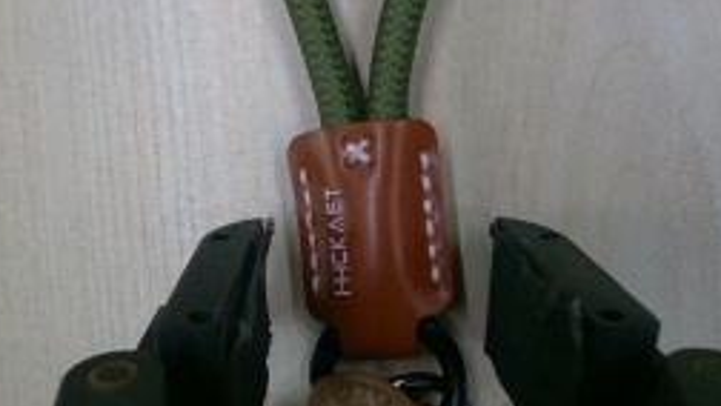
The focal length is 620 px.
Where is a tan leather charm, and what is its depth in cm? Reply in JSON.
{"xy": [364, 164], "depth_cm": 9.9}
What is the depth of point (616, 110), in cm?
10.8
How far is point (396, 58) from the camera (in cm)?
10.3
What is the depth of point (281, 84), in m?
0.113
